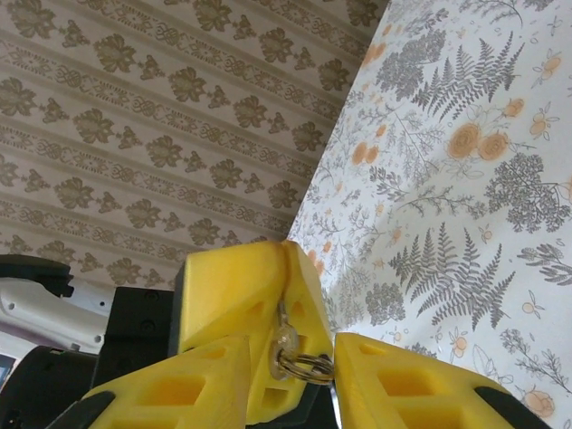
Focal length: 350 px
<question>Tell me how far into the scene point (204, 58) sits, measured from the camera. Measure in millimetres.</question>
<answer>687 mm</answer>
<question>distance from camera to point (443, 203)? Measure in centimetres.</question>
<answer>38.0 cm</answer>
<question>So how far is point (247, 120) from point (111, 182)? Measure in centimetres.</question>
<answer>30.5 cm</answer>
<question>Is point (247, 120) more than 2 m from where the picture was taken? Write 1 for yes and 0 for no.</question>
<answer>0</answer>
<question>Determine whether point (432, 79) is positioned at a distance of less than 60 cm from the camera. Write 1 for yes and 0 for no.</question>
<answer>1</answer>
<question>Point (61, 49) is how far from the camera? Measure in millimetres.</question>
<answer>625 mm</answer>
